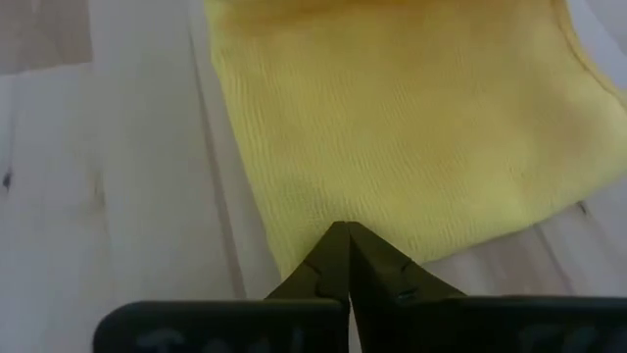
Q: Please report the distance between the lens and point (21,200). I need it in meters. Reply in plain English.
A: Point (21,200) has a depth from the camera of 0.120 meters.
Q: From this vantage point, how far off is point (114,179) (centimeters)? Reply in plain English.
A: Seen from the camera, point (114,179) lies at a depth of 12.5 centimeters.
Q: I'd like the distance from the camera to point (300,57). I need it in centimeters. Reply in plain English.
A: Point (300,57) is at a depth of 13.8 centimeters.
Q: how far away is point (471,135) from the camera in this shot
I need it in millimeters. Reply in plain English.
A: Point (471,135) is at a depth of 135 millimeters.
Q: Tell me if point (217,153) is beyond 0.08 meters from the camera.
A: Yes.
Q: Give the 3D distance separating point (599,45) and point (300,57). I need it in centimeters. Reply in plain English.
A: Point (300,57) lies at a distance from point (599,45) of about 16.7 centimeters.
